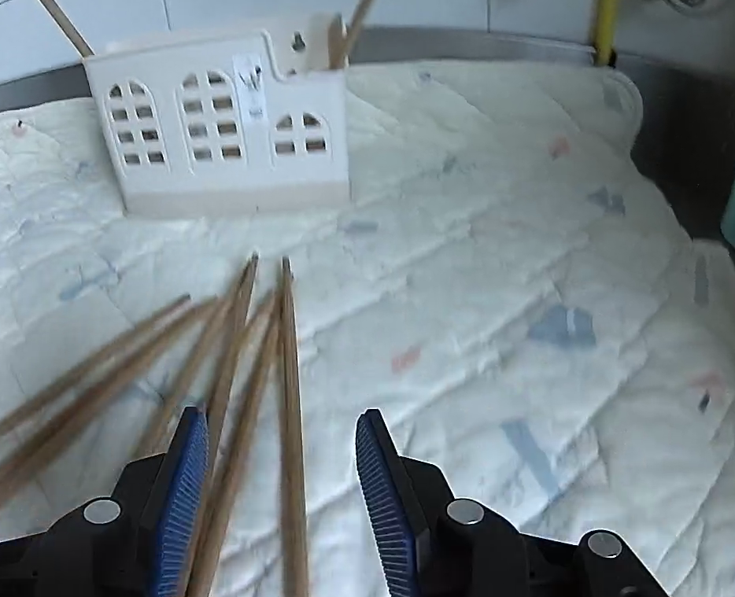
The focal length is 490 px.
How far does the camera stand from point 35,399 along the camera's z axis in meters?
0.22

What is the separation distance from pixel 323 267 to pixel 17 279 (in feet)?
0.78

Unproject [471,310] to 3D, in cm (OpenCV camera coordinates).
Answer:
(6.1, 0.7, 27.9)

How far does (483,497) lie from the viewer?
0.19m

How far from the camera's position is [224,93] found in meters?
0.30

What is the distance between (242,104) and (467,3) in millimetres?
265

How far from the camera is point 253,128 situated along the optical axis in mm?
320

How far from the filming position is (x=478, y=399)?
0.753 feet

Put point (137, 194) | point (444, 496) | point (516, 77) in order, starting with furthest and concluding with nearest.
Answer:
point (516, 77) → point (137, 194) → point (444, 496)

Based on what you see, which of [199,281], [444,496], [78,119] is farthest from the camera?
[78,119]

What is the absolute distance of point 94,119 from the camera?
457 mm

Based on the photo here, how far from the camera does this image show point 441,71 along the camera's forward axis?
42.3 cm

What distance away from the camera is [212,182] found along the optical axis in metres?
0.34

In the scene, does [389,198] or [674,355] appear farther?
[389,198]

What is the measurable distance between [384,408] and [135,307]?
169 mm

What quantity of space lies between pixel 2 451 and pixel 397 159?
1.271ft

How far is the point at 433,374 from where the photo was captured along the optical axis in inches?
9.57

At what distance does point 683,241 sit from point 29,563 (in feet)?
1.40

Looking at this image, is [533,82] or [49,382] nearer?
[49,382]

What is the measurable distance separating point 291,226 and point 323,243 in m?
0.03

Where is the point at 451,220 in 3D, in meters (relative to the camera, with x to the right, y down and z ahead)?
(0.063, -0.057, 0.356)

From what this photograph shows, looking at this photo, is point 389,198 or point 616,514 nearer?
point 616,514

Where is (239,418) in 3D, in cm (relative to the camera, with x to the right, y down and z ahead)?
(-6.0, 5.8, 21.9)
